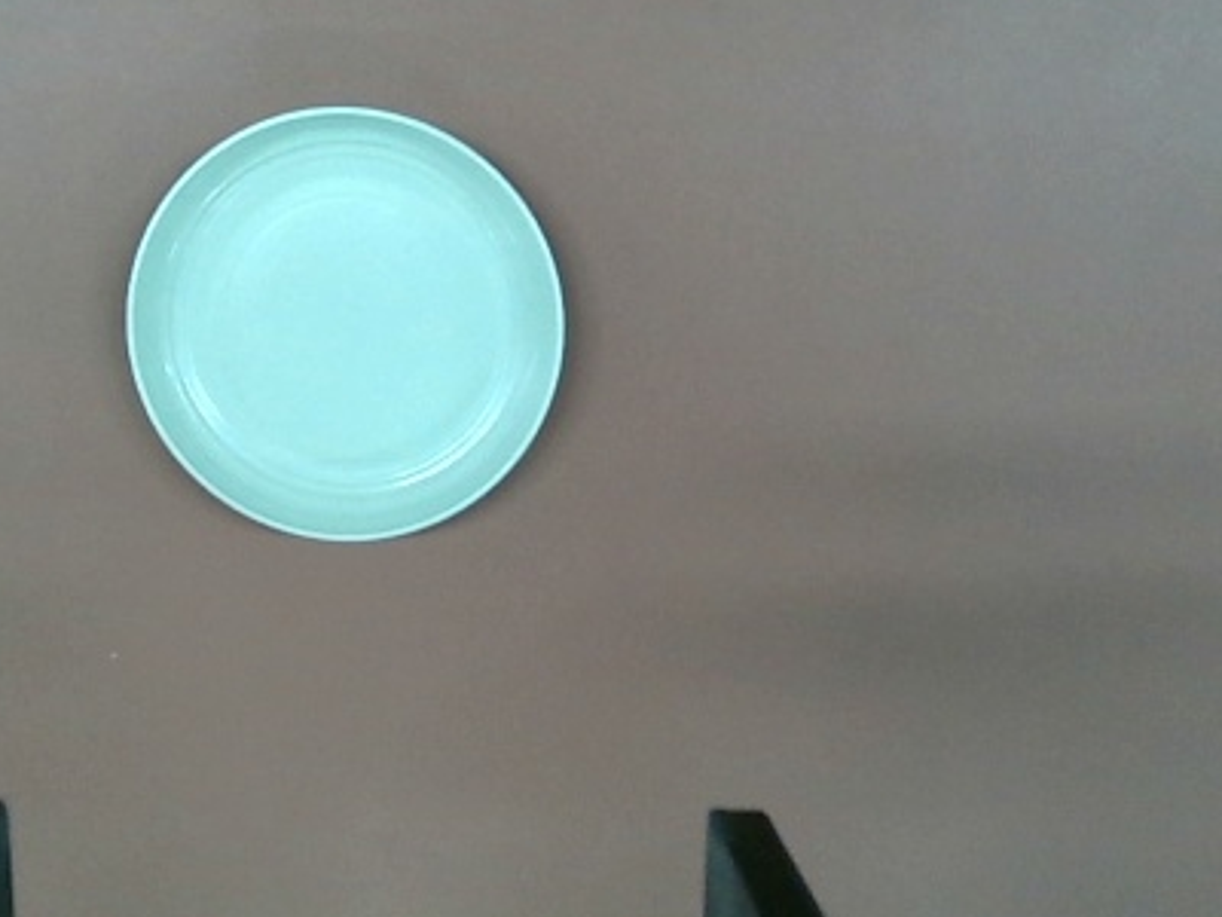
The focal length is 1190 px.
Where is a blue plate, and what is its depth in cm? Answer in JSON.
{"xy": [340, 291], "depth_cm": 55.4}
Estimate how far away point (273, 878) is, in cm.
62.1
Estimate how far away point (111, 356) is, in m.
0.569
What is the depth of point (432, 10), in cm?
53.3
